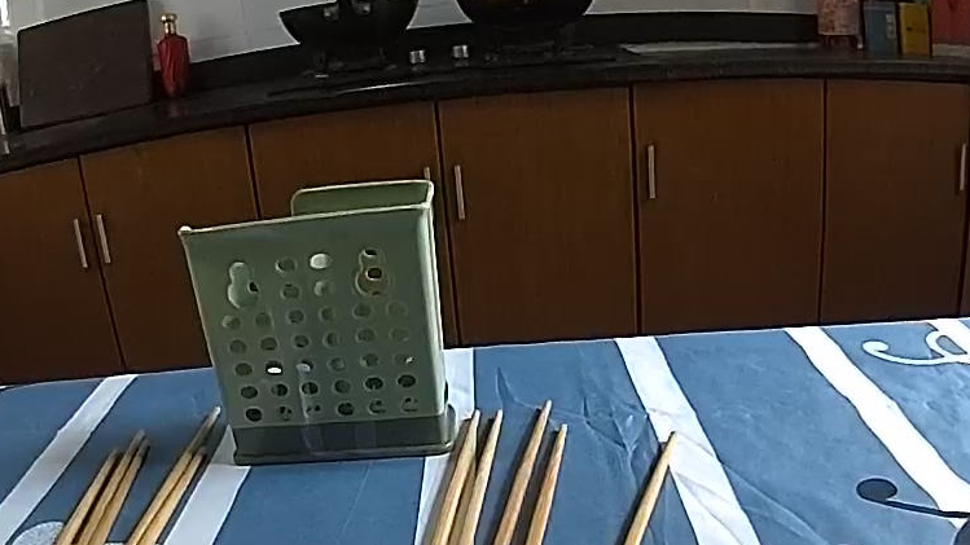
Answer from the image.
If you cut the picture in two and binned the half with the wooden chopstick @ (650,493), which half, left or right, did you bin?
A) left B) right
B
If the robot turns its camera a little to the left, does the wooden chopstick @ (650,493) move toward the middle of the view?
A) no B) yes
A
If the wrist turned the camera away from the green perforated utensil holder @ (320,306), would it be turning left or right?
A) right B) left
A
